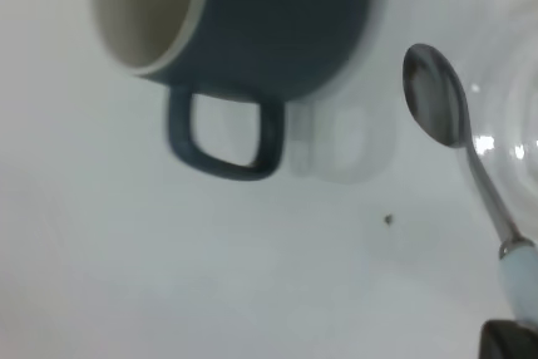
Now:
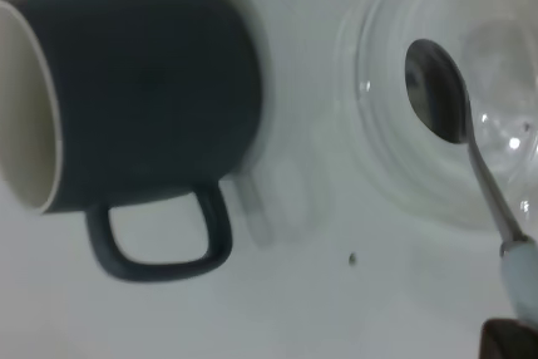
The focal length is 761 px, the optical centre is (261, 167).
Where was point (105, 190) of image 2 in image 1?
[207, 75]
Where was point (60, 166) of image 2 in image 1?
[184, 42]
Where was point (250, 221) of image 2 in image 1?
[294, 148]
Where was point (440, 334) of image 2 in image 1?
[446, 310]
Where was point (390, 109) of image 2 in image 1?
[489, 109]
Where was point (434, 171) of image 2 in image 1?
[507, 177]
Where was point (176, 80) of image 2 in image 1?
[305, 3]
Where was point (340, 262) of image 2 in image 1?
[372, 217]
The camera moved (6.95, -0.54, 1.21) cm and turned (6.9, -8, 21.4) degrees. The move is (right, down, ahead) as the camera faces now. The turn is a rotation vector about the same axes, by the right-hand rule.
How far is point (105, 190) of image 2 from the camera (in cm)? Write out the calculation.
Match in image 1: (207, 75)
Lens distortion: small
Corrected for the turn = (207, 75) rotated by (-6.9, 8, -21.4) degrees = (298, 171)
Shift in x = 298 − 105 = 193 px
Pixels from centre = 298 − 261 = 37 px
Depth = (focal length × move right − pixels from centre × move ahead) ÷ shift = (761 × 6.95 − 37 × 1.21) ÷ 193 = (5288.95 − 44.77) ÷ 193 = 5244.18 ÷ 193 = 27.2 cm
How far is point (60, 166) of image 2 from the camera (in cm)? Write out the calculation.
Match in image 1: (184, 42)
Lens distortion: small
Corrected for the turn = (184, 42) rotated by (-6.9, 8, -21.4) degrees = (266, 150)
Shift in x = 266 − 60 = 206 px
Pixels from centre = 266 − 261 = 5 px
Depth = (focal length × move right − pixels from centre × move ahead) ÷ shift = (761 × 6.95 − 5 × 1.21) ÷ 206 = (5288.95 − 6.05) ÷ 206 = 5282.9 ÷ 206 = 25.6 cm
